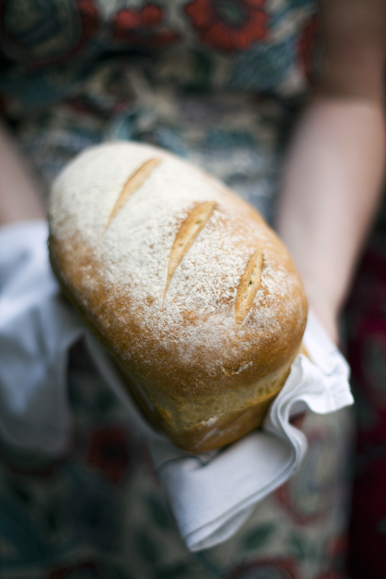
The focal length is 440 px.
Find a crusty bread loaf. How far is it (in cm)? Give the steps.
Location: (177, 289)
Endpoints: (92, 147), (261, 422)
Span in pixels = √((261 - 92)² + (422 - 147)²) = 323 px
Real span ≈ 20.0 cm
Depth = focal length × real span / span in pixels = 440 × 20.0 / 323 = 27.2 cm
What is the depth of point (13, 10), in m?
0.361
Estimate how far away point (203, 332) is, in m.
0.249
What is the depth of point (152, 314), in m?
0.256
